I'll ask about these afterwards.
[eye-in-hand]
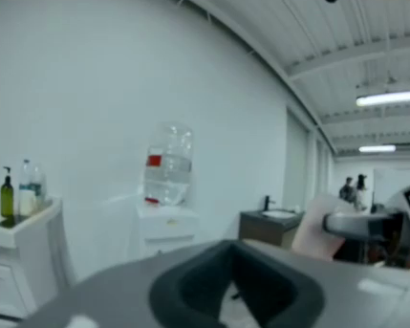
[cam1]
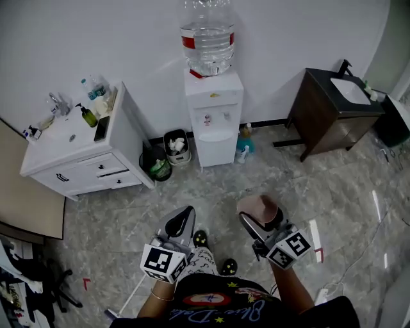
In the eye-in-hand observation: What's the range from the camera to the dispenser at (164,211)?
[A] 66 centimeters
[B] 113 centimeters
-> [A] 66 centimeters
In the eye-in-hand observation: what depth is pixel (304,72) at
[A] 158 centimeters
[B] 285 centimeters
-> [A] 158 centimeters
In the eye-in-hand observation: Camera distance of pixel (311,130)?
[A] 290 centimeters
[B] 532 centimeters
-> [A] 290 centimeters
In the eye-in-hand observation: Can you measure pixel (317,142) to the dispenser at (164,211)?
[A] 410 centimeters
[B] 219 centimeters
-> [A] 410 centimeters
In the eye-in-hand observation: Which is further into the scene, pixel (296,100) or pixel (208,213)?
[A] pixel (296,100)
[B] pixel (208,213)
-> [A] pixel (296,100)
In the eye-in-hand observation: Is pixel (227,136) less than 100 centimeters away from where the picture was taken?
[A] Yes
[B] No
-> [B] No
